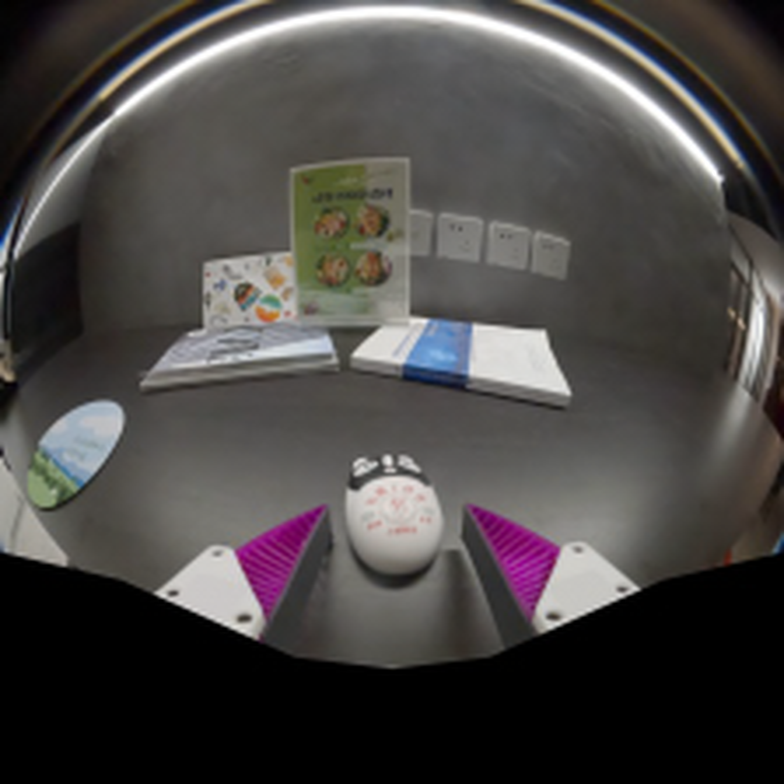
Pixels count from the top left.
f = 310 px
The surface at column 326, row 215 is 22.0 cm above the table.
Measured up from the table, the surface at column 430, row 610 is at 0.0 cm.
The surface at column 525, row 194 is 31.3 cm above the table.
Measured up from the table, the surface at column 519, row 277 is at 12.8 cm.
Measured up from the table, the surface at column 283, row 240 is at 17.9 cm.
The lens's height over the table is 17.6 cm.
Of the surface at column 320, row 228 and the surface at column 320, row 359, the surface at column 320, row 228 is higher.
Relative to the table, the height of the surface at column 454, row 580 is 0.0 cm.
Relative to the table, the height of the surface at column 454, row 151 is 38.1 cm.
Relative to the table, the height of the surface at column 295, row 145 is 39.7 cm.
